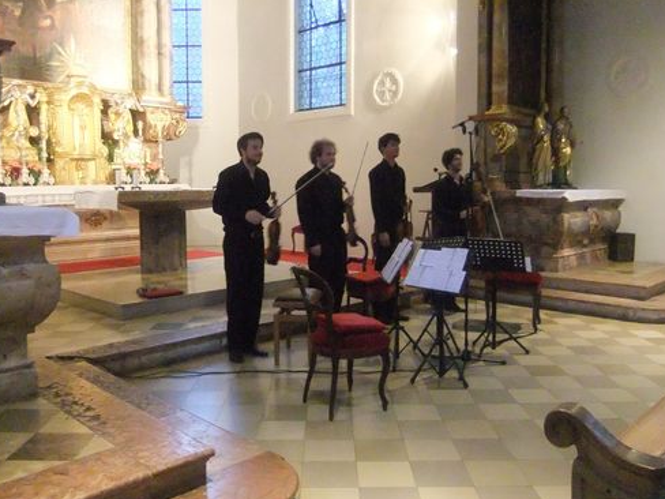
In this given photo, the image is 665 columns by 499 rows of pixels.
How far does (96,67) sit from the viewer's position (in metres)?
9.71

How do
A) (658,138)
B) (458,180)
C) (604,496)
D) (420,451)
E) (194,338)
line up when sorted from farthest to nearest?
(658,138), (458,180), (194,338), (420,451), (604,496)

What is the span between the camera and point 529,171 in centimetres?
801

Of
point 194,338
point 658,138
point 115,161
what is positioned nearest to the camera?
point 194,338

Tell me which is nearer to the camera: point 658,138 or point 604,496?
point 604,496

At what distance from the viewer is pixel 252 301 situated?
454 centimetres

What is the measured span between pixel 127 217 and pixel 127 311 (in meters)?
4.33

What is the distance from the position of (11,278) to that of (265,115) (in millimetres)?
9159

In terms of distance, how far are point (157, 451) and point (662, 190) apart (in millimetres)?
7459

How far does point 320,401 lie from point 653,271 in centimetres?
504

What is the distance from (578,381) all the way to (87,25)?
8867 mm

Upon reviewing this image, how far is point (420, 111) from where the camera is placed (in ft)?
30.3

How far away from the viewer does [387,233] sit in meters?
5.38

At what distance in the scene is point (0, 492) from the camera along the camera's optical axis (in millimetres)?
2211

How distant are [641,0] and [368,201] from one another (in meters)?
4.68

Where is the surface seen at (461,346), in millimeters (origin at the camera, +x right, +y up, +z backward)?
(1041, -787, -5005)

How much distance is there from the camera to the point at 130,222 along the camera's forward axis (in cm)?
949

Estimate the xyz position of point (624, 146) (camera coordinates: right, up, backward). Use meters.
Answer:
(3.87, 1.36, -8.15)

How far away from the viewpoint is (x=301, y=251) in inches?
435

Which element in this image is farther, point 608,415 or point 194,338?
point 194,338

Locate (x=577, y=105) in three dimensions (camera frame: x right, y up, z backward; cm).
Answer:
(340, 200, -854)

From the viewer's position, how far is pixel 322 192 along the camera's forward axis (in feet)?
15.5

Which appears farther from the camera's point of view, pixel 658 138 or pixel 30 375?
pixel 658 138
